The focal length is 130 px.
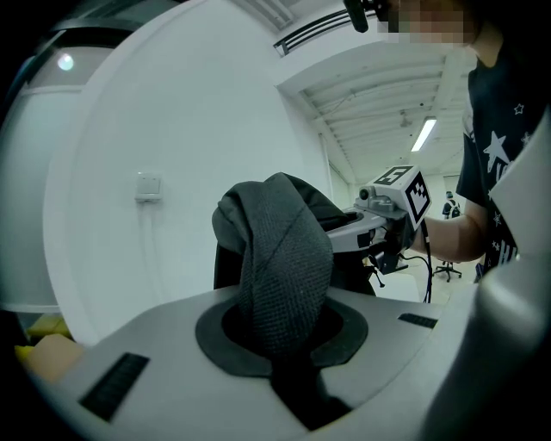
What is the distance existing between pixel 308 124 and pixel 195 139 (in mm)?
1667

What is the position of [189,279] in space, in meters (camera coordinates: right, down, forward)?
(-0.345, 0.238, 0.435)

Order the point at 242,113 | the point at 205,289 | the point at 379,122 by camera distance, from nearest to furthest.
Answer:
the point at 205,289 < the point at 242,113 < the point at 379,122

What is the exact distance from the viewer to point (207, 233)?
20.41 inches

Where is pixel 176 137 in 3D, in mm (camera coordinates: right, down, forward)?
(-418, -344, 406)

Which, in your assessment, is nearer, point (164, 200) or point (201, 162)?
point (164, 200)

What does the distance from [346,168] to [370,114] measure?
2216 millimetres

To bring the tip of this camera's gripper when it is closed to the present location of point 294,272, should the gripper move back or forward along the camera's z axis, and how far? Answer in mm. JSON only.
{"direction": "back", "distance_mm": 42}

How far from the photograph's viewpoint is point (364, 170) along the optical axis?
12.693 ft

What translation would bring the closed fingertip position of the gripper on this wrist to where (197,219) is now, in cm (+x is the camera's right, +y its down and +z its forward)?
(-33.3, -5.6, 37.8)

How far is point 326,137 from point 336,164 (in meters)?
1.240

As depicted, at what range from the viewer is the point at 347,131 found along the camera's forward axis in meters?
2.030

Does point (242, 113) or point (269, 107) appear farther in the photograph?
point (269, 107)

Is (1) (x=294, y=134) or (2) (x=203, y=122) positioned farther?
(1) (x=294, y=134)

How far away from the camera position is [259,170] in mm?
781

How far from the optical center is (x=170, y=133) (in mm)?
388

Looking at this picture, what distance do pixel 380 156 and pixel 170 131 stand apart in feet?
13.834

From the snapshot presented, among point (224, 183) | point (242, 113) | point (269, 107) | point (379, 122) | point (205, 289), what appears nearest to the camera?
point (205, 289)

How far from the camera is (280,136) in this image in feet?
3.215

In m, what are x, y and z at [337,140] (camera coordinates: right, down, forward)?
(1.281, -1.677, 2.357)

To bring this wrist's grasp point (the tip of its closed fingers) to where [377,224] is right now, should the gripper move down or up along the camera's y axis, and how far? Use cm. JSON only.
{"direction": "up", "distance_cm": 4.8}

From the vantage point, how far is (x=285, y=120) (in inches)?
41.92

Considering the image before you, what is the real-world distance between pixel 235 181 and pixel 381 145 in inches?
137.22

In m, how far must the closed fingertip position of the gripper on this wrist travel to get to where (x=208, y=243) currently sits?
0.508

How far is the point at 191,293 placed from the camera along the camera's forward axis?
430 millimetres

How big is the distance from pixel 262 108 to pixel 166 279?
3.941ft

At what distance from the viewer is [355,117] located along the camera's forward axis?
1.649 metres
